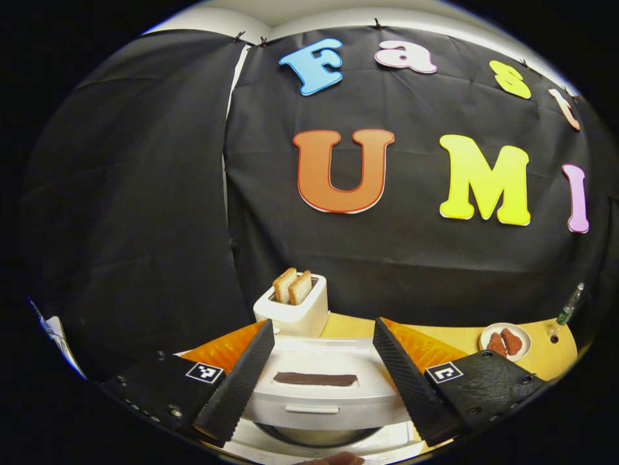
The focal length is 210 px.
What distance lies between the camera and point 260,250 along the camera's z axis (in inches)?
28.83

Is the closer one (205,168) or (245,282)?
(205,168)

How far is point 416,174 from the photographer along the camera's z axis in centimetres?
50.9

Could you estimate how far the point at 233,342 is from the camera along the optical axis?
0.107 m

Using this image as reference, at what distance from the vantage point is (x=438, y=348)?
83 millimetres

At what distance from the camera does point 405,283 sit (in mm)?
574

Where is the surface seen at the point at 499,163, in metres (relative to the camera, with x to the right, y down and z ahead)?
(0.568, -0.249, 0.386)

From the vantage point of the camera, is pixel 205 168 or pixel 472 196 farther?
pixel 205 168

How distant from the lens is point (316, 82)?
0.536m

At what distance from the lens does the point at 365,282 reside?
618mm

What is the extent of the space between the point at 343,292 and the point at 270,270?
0.926 feet

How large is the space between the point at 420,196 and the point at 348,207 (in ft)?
0.707

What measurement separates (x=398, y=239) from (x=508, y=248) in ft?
1.288

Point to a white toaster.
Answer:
(293, 303)

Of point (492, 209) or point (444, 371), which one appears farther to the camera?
point (492, 209)

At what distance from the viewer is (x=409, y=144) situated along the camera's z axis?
0.498 meters

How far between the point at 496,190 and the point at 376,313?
61.0 cm

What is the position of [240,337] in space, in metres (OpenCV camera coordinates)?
(-0.048, 0.079, 0.116)
